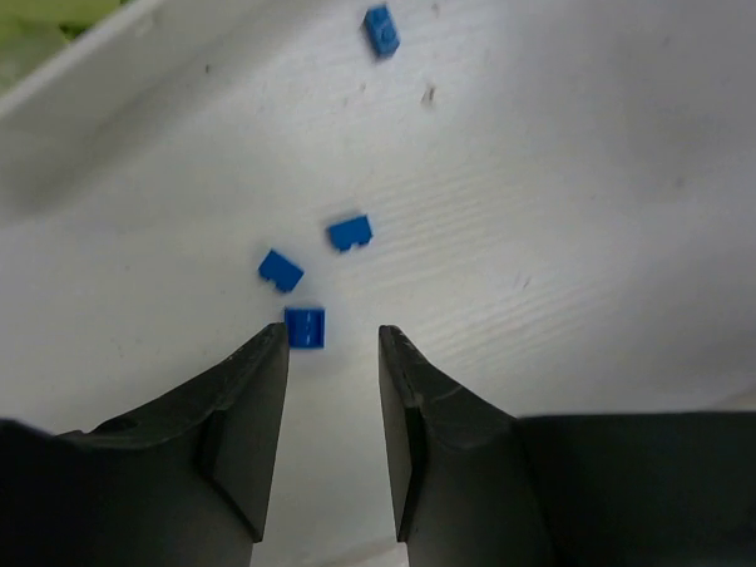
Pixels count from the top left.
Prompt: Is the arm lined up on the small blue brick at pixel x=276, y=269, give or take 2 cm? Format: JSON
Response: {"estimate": false}

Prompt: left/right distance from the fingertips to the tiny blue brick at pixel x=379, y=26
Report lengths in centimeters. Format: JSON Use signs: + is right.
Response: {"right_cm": 1.4}

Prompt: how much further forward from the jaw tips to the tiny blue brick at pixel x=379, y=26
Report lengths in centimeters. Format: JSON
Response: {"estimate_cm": 10.9}

